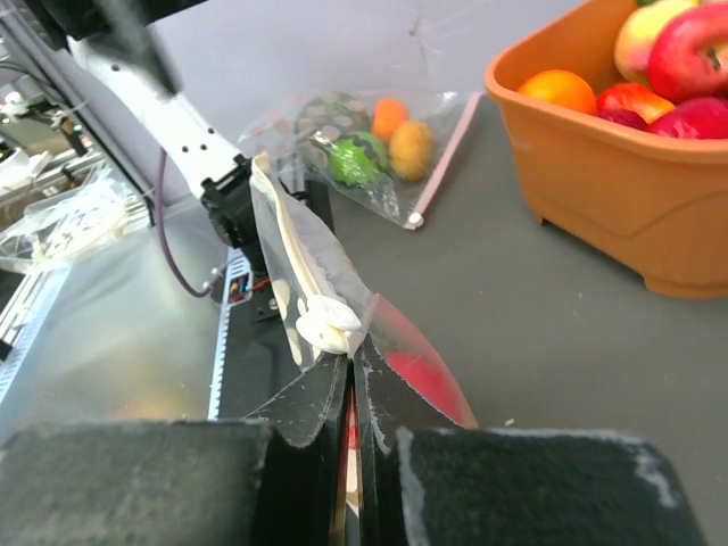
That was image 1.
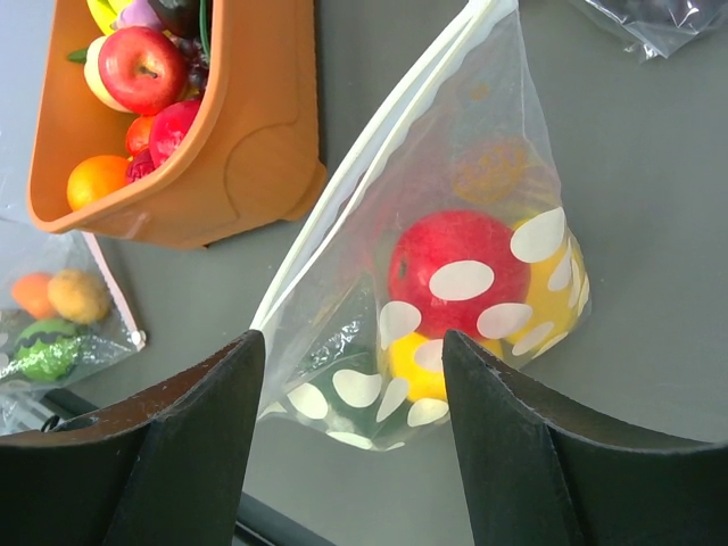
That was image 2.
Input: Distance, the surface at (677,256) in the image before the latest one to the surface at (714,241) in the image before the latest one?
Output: 28 mm
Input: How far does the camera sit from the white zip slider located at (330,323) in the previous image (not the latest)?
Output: 116 mm
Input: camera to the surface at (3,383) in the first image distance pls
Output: 653 mm
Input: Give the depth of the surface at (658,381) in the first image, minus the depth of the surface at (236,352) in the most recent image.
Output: 225 mm
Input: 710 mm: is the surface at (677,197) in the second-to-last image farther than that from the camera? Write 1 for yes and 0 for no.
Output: 0
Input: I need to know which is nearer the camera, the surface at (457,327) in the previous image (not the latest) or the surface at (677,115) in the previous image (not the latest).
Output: The surface at (677,115) in the previous image (not the latest)
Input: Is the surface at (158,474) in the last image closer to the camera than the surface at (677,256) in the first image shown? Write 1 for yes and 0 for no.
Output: 1
